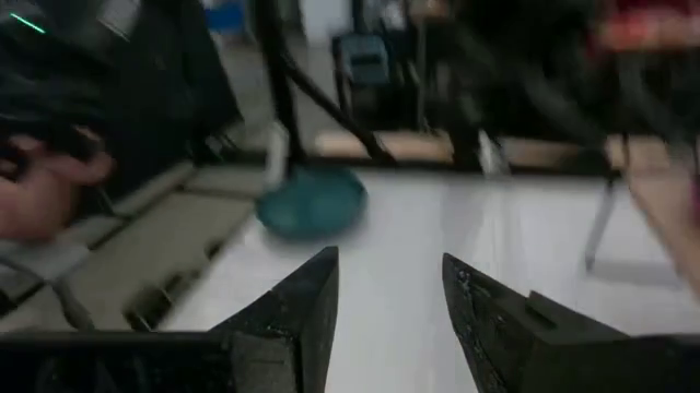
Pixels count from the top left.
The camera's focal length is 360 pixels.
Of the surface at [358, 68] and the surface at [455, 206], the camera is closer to the surface at [455, 206].
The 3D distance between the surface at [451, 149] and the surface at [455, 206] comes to 17 centimetres.
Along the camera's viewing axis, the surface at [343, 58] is 241 centimetres out.
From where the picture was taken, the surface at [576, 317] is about 6 centimetres away.
